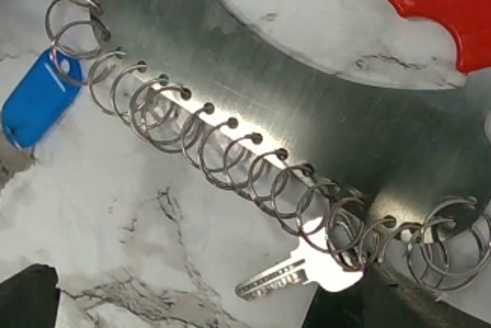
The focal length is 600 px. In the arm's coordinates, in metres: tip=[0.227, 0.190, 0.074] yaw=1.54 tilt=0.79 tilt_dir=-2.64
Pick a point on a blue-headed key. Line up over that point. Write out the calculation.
Blue-headed key: pixel (43, 95)
Going straight down, the gripper lands at: (293, 221)
Error right in the picture ≈ -0.104 m
Error up in the picture ≈ 0.042 m
Picture right, in the arm's axes = (cos(yaw), sin(yaw)) = (cos(1.54), sin(1.54)) = (0.031, 1.000)
Picture up, in the arm's axes = (-sin(yaw), cos(yaw)) = (-1.000, 0.031)
Move = error right × picture right + error up × picture up = -0.104 × (0.031, 1.000) + 0.042 × (-1.000, 0.031) = (-0.045, -0.103) m
Target = tip + move = (0.227, 0.190) + (-0.045, -0.103) = (0.182, 0.087) m
Distance to move = √((-0.045)² + (-0.103)²) = 0.112 m
Lined up already (within 0.02 m)? 0.112 ≥ 0.02, so no
